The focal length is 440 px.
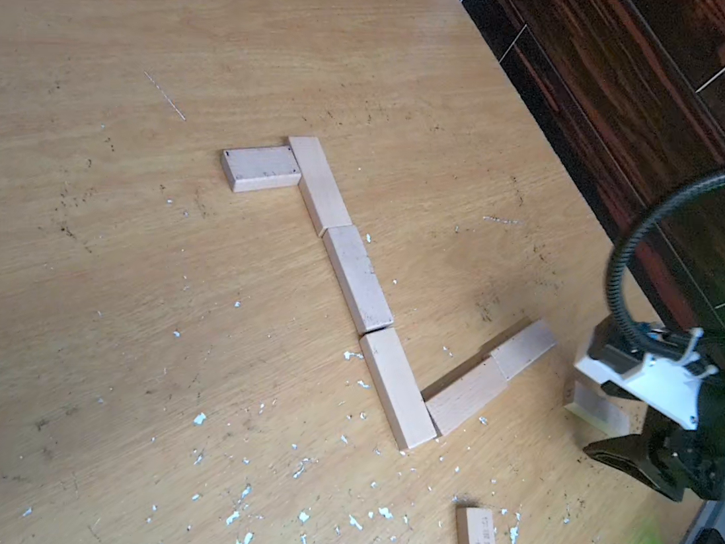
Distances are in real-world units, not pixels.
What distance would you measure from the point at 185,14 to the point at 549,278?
449 millimetres

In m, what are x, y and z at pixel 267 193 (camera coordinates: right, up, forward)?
(-0.080, 0.061, 0.389)

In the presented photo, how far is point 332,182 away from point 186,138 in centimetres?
12.5

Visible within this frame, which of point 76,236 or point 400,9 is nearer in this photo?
point 76,236

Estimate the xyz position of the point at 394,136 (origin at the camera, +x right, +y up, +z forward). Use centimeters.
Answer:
(3.5, 13.5, 49.9)

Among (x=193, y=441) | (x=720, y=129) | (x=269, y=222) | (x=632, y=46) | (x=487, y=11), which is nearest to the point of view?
(x=193, y=441)

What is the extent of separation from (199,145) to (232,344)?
16.4cm

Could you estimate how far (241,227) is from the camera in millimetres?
363

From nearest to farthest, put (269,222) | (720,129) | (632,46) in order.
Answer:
(269,222), (720,129), (632,46)

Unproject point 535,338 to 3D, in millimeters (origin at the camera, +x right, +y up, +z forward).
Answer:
(174, -63, 439)

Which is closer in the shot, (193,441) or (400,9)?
(193,441)

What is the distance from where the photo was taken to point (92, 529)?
0.234m

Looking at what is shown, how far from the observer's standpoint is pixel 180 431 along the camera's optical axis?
10.85 inches

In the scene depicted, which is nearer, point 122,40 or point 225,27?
point 122,40

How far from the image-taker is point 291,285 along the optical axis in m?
0.359

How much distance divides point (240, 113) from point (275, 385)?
0.776ft

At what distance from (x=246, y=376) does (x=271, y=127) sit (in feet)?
0.738

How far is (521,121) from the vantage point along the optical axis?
638 mm

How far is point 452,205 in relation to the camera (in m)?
0.490

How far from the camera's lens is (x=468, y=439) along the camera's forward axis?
0.366 metres

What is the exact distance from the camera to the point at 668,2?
544 mm

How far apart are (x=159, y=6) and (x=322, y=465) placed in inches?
15.98

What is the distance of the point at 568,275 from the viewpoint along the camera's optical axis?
52.9 centimetres
